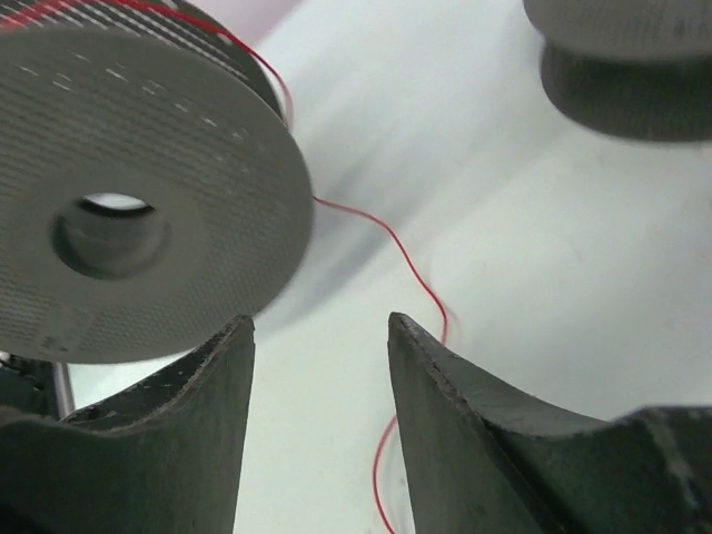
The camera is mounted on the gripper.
The distance from the camera to pixel (49, 257) is 8.3in.
Pixel (405, 359) sits 4.7in from the camera.
In this image, the depth of pixel (204, 35) is roughly 8.6in.
The camera sees pixel (453, 411) at a depth of 3.1in.
Relative to the camera, pixel (0, 175) sits at a depth of 6.9in.
Measured from the camera, pixel (382, 200) is 14.7in away.
